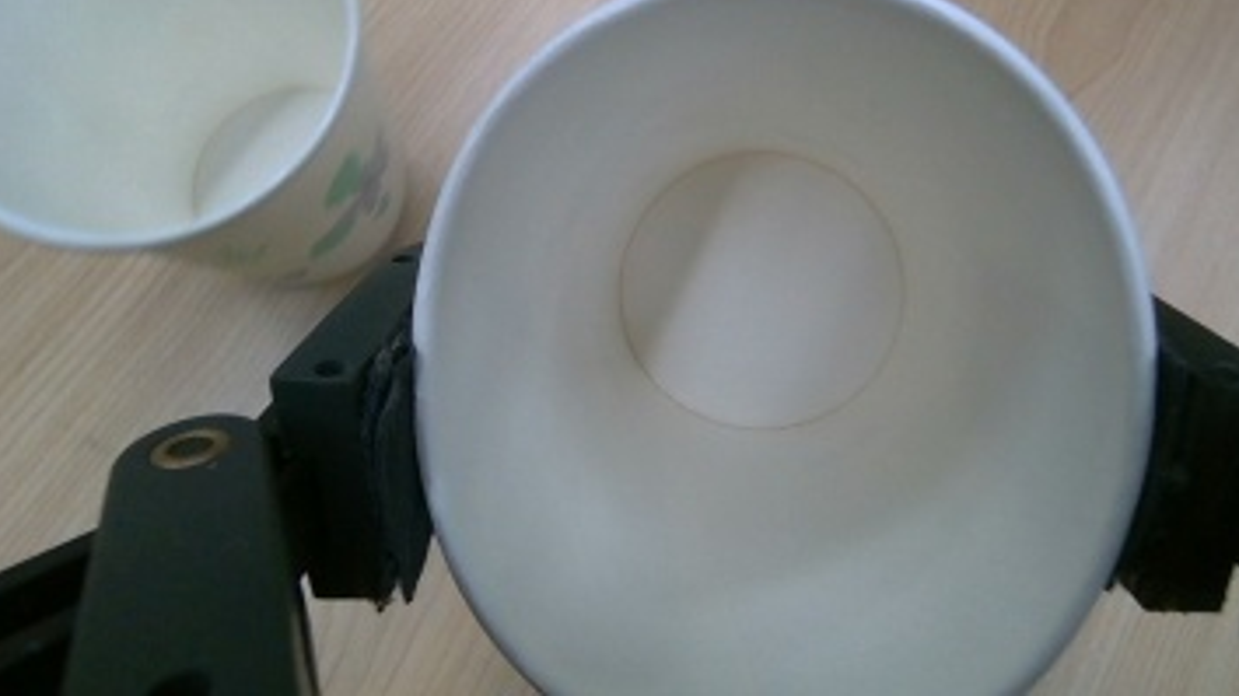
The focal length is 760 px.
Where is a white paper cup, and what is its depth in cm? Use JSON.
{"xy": [778, 320], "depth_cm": 12.5}
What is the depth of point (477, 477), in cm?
8.2
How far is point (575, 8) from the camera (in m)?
0.218
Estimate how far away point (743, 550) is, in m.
0.093
